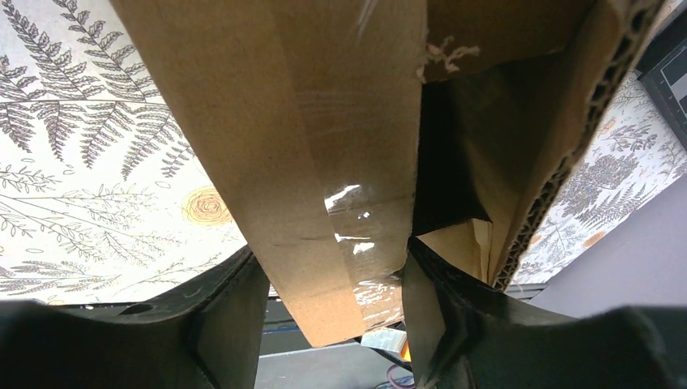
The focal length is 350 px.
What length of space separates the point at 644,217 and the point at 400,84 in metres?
0.678

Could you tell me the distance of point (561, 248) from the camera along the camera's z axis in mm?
549

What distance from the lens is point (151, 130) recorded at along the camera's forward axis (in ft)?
0.613

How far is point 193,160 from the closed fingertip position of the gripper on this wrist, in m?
0.114

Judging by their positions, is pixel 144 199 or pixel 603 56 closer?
pixel 603 56

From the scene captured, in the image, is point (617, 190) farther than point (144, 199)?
Yes

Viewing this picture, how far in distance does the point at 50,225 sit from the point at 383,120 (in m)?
0.226

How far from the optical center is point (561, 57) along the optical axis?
0.076 meters

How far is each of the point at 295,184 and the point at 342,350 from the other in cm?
48.4

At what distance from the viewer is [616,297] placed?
1.904 feet

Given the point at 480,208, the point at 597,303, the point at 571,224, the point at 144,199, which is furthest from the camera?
the point at 597,303

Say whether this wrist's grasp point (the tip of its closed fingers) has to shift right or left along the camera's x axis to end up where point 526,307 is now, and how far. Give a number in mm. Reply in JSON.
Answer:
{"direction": "right", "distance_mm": 40}

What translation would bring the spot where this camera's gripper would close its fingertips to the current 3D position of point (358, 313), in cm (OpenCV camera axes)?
(0.8, 3.1, 0.3)

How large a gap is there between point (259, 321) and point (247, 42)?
0.087m

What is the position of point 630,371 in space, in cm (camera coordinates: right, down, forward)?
(2.8, 1.7, 3.4)

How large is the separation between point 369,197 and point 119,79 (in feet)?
0.468

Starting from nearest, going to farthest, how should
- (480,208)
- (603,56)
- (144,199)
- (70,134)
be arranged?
1. (603,56)
2. (480,208)
3. (70,134)
4. (144,199)

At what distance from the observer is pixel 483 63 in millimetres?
74

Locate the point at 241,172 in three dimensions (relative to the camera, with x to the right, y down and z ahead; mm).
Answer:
(-24, -6, 81)

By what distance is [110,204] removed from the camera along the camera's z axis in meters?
0.210

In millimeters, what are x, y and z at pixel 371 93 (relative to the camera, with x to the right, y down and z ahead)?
(6, -22, 74)

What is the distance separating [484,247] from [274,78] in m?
0.105

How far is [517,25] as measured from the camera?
70 mm

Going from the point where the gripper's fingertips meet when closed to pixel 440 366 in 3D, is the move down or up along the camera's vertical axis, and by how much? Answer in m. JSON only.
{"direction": "down", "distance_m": 0.025}

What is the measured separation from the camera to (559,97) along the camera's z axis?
7.9 centimetres

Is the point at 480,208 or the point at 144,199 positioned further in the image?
the point at 144,199

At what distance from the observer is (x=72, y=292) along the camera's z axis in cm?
25.0
